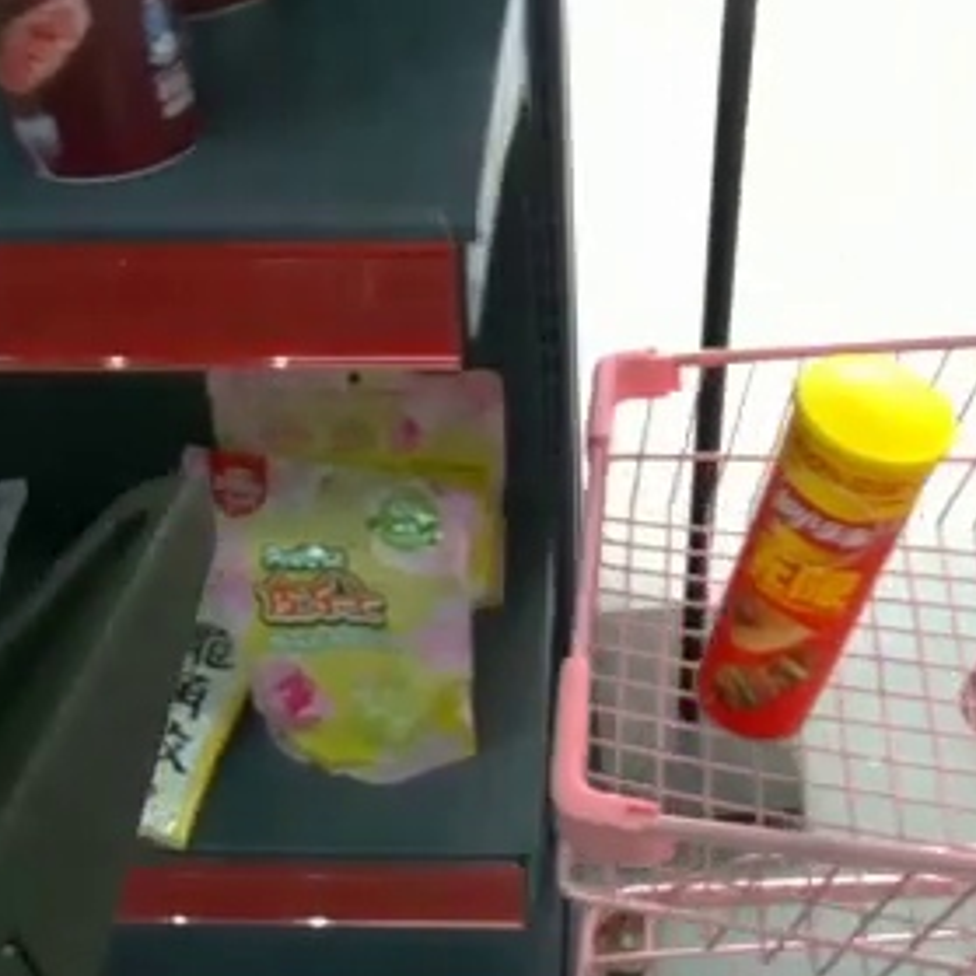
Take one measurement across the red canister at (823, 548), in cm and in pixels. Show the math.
Physical span ≈ 6.2 cm
Opposite edges: (750, 525), (883, 568)
Apparent span = √((883 − 750)² + (568 − 525)²) = 140 px
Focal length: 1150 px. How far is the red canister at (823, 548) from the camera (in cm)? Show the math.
Depth = focal length × physical span / apparent span = 1150 × 6.2 / 140 = 50.9 cm
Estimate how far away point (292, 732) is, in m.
0.692
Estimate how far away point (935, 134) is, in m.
2.295
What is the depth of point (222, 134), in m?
0.407
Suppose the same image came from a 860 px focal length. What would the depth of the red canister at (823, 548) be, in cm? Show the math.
Depth = focal length × physical span / apparent span = 860 × 6.2 / 140 = 38.1 cm
